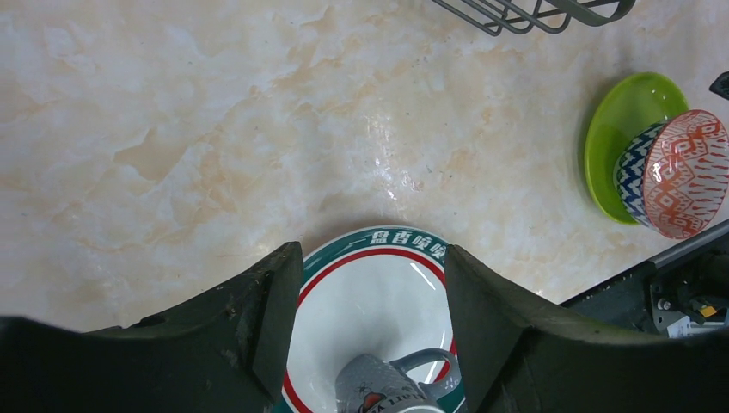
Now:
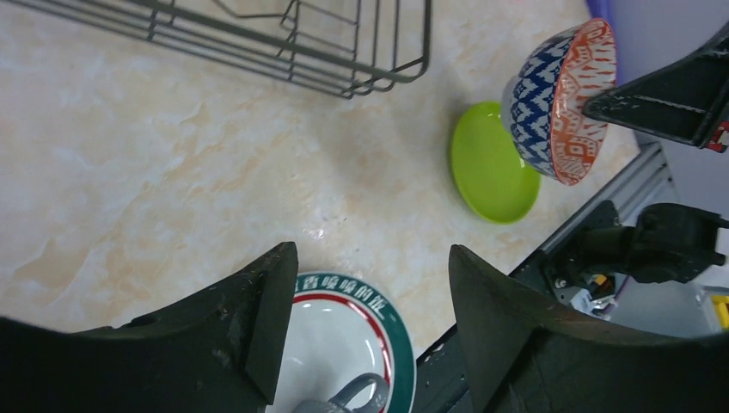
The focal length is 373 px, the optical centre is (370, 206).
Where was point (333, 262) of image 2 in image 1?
[427, 220]
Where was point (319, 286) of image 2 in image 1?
[408, 244]
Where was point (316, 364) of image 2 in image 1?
[384, 320]
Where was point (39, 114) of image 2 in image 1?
out of view
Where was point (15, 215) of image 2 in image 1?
[124, 94]
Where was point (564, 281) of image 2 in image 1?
[668, 304]
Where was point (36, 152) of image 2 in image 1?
[151, 28]
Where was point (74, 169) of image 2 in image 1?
[185, 56]
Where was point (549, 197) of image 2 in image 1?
hidden
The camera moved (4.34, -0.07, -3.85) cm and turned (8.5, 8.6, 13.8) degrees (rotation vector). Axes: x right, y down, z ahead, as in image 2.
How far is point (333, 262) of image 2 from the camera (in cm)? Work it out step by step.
Match in image 1: (427, 220)
Lens distortion: small
Corrected for the turn = (427, 220) rotated by (-8.5, -8.6, -13.8) degrees = (380, 268)
Disparity in x = 380 - 333 = 47 px
Pixels from centre = 380 - 370 = 10 px
Depth = (focal length * move right - pixels from centre * move ahead) / disparity = (373 * 4.34 - 10 * (-3.85)) / 47 = (1618.82 - (-38.5)) / 47 = 1657.32 / 47 = 35.3 cm
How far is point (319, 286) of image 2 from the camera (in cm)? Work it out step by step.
Match in image 1: (408, 244)
Lens distortion: small
Corrected for the turn = (408, 244) rotated by (-8.5, -8.6, -13.8) degrees = (367, 297)
Disparity in x = 367 - 319 = 48 px
Pixels from centre = 367 - 370 = -3 px
Depth = (focal length * move right - pixels from centre * move ahead) / disparity = (373 * 4.34 - (-3) * (-3.85)) / 48 = (1618.82 - 11.55) / 48 = 1607.27 / 48 = 33.5 cm
